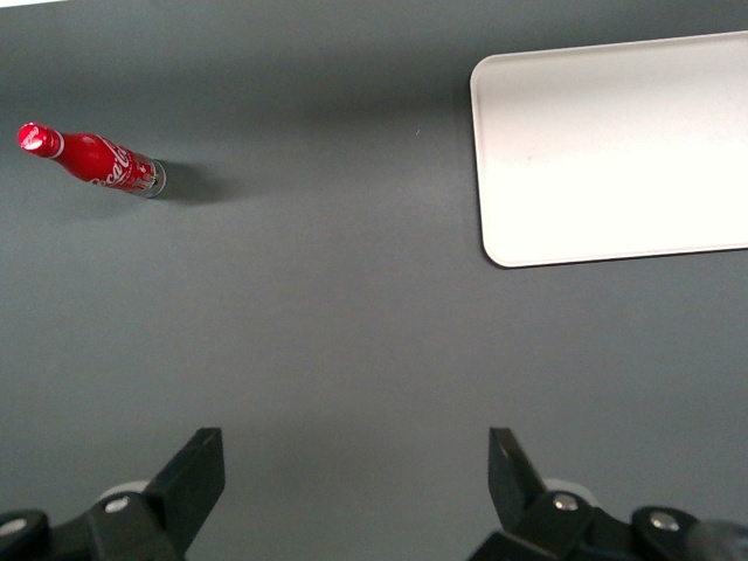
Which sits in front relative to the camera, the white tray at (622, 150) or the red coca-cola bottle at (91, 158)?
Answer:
Pretty sure it's the red coca-cola bottle.
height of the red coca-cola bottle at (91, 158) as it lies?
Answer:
It stands 6.8 in high.
